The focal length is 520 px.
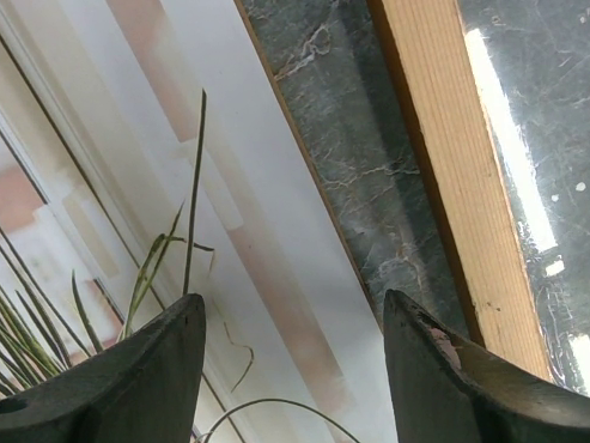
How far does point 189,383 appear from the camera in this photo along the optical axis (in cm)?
12.2

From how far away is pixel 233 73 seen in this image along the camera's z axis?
0.13 meters

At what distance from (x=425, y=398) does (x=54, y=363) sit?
118mm

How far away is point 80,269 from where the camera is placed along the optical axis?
0.15 m

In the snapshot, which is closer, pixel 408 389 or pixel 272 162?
pixel 408 389

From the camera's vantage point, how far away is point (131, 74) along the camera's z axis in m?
0.13

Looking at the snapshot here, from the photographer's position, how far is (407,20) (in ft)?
0.38

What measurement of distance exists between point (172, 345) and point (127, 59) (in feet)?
0.24

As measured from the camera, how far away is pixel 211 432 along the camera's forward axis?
0.17 m

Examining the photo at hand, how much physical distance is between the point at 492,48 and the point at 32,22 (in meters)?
0.12

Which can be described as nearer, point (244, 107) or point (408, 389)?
point (408, 389)

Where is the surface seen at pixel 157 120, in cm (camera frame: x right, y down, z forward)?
(-3.6, -2.6, 13.7)

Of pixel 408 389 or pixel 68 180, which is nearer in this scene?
pixel 408 389

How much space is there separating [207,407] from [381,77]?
114 mm

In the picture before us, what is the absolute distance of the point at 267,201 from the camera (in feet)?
0.47

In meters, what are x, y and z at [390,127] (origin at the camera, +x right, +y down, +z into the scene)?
(0.026, -0.025, 0.139)

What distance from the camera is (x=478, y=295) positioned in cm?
13.6

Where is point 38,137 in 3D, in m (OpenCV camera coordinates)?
(-0.068, -0.022, 0.137)

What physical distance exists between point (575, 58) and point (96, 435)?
5.44 inches

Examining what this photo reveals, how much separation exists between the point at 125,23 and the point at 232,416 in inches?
4.75

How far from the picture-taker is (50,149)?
13.8cm
